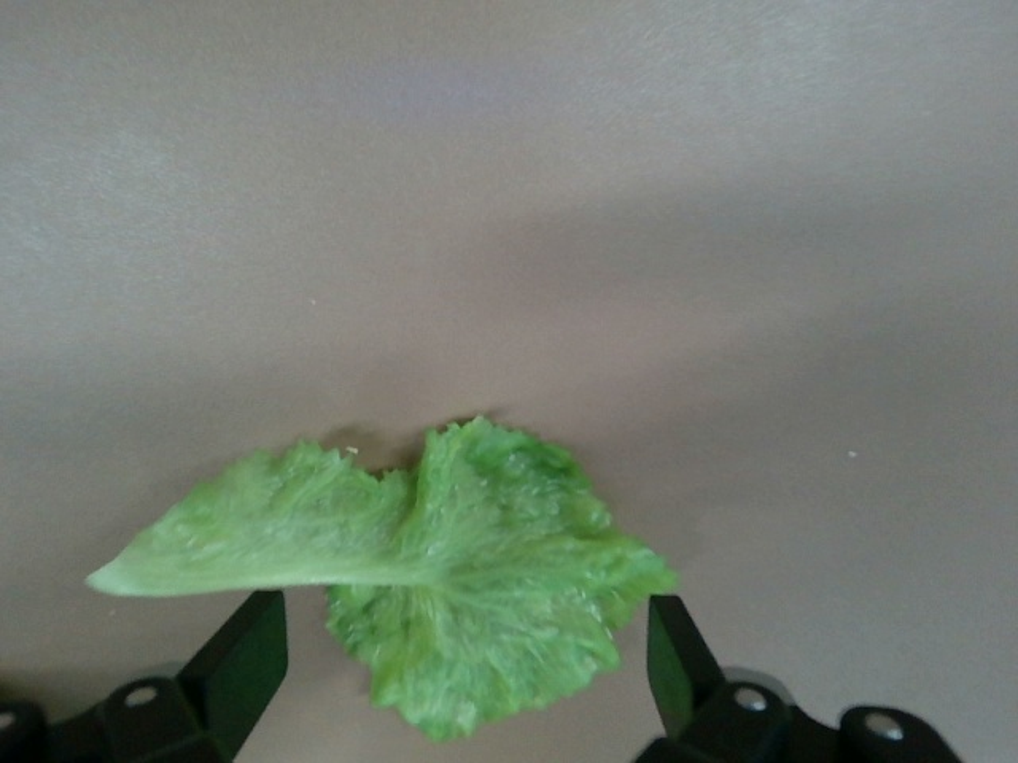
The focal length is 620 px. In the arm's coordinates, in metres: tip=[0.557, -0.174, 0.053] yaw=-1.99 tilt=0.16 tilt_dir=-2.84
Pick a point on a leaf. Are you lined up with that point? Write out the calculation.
Leaf: pixel (444, 573)
Where the gripper would land: (466, 545)
Offset right in the image ≈ -0.008 m
Offset up in the image ≈ -0.008 m
Image right, in the arm's axes = (cos(yaw), sin(yaw)) = (cos(-1.99), sin(-1.99)) = (-0.407, -0.913)
Image up, in the arm's axes = (-sin(yaw), cos(yaw)) = (0.913, -0.407)
Move = offset right × image right + offset up × image up = -0.008 × (-0.407, -0.913) + (-0.008) × (0.913, -0.407) = (-0.004, 0.011) m
New position = tip + move = (0.557, -0.174) + (-0.004, 0.011) = (0.553, -0.163) m
Distance to move = √((-0.004)² + 0.011²) = 0.012 m
Lined up (within 0.02 m)? 0.012 < 0.02, so yes
